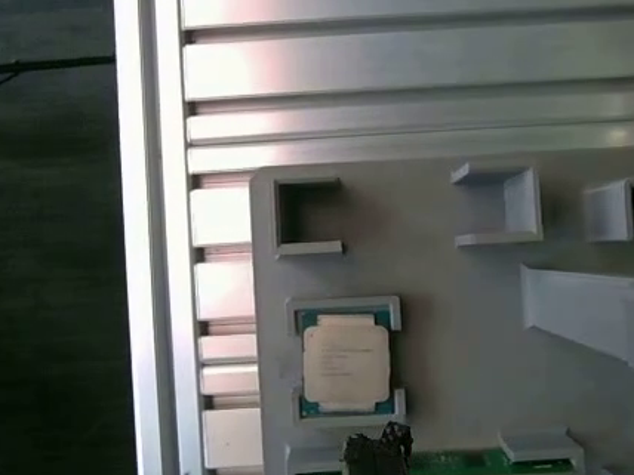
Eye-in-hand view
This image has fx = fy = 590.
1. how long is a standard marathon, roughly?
About 42.2 km
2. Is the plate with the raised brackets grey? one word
Yes
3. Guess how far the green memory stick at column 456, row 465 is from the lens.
29.2 cm.
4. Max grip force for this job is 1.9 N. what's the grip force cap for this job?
The grip force is capped at 1.9 N.
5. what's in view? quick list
CPU, grey plate with brackets, green circuit board, aluminium profiles, black gripper tip
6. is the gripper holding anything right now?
Nothing clearly held
